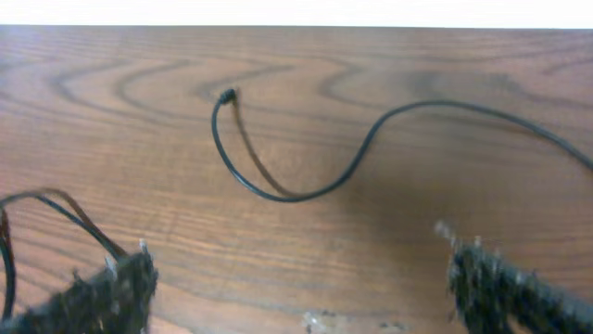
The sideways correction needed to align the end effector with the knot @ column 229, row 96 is 2.8 inches left.
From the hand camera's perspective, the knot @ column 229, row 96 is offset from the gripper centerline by 0.2 inches up.
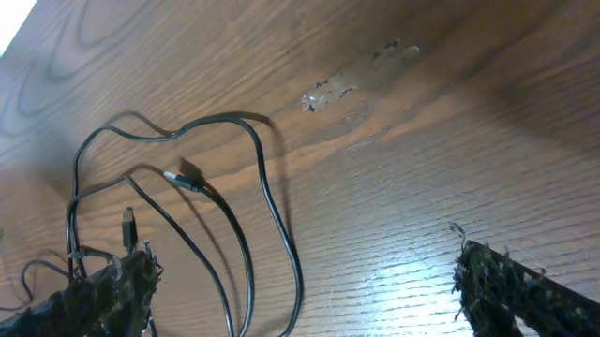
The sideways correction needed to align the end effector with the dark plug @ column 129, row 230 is 7.1 inches left.
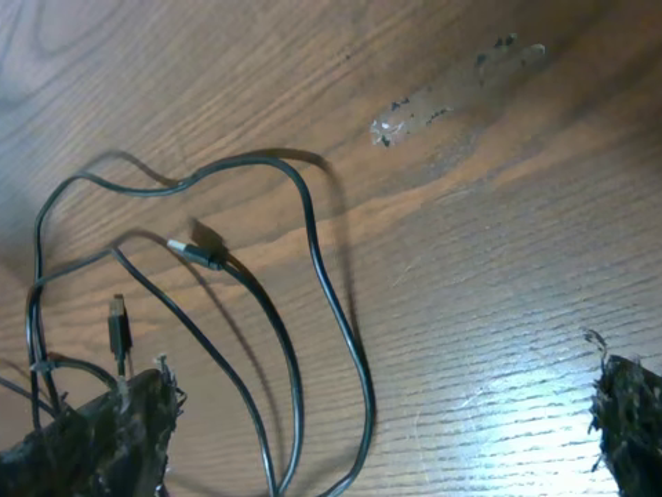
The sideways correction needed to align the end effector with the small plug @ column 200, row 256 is 3.9 inches left.
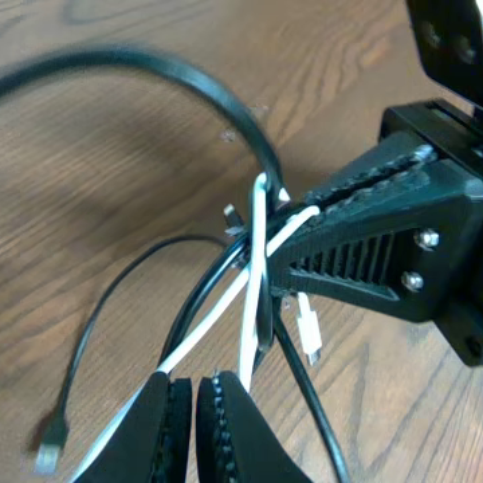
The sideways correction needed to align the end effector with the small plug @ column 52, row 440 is 3.5 inches left.
